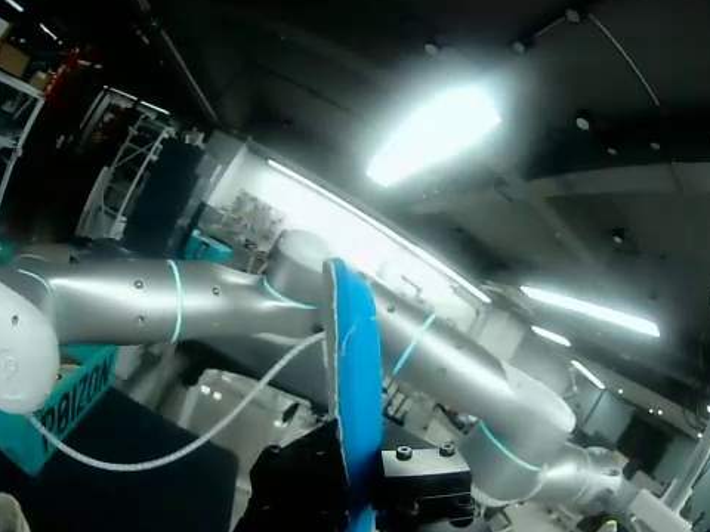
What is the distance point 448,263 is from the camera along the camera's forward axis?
233.08 inches

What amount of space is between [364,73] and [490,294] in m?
4.89

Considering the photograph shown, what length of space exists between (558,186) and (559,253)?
6.663 ft

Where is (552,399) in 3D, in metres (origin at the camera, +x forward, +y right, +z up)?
(0.333, 0.269, -0.173)

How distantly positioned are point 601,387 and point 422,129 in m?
5.91

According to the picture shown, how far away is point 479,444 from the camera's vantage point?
349 mm

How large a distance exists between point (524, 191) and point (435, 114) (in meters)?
1.19

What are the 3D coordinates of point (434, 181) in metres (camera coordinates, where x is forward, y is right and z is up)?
(4.369, 1.140, 1.264)

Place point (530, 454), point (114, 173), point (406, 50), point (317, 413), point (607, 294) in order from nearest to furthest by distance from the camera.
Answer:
point (530, 454) → point (317, 413) → point (406, 50) → point (114, 173) → point (607, 294)

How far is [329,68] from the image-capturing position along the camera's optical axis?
3159 mm

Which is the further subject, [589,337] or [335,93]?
[589,337]

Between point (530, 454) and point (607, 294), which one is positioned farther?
point (607, 294)

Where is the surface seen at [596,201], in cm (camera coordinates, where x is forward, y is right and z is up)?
(249.7, 248.6, 76.9)

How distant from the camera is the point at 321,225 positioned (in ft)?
19.84

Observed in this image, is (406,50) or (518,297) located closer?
(406,50)

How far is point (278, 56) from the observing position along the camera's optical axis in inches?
129.88

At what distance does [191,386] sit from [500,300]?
6034 mm

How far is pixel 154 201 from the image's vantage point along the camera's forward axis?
1525 mm

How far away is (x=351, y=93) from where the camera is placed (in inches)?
136.54

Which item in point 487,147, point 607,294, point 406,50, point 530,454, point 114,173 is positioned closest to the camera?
point 530,454

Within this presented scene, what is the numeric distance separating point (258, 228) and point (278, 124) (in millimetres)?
2100

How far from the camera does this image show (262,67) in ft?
12.14

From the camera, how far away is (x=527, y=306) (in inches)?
219.03
